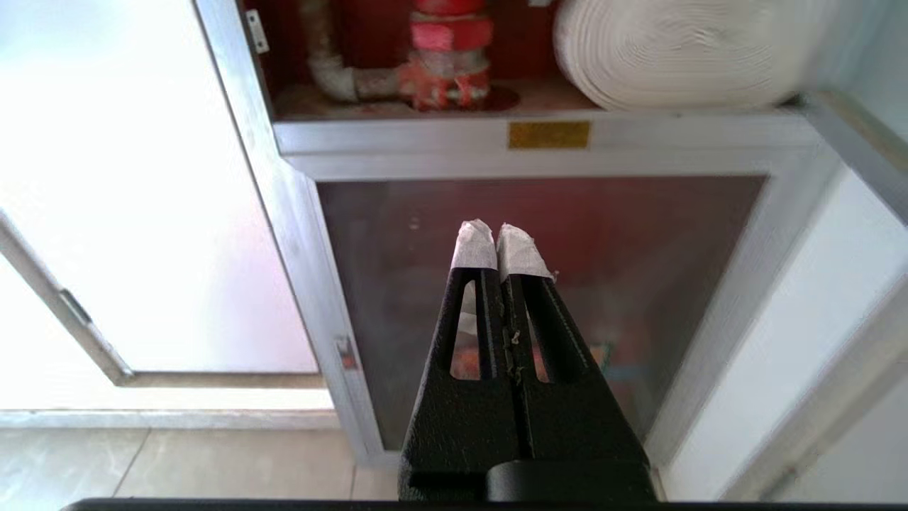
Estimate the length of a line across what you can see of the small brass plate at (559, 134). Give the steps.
Physical span ≈ 9.2 cm
Edges: (506, 135), (590, 134)
Span in pixels = √((590 - 506)² + (135 - 134)²) = 84 px
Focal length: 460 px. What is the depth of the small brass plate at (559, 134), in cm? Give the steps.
Distance = focal length × physical span / span in pixels = 460 × 9.2 / 84 = 50.4 cm
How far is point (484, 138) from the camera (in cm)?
51.5
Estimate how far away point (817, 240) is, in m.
0.573
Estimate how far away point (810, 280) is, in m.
0.586
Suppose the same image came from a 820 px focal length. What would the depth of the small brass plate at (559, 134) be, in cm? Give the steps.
Distance = focal length × physical span / span in pixels = 820 × 9.2 / 84 = 89.8 cm
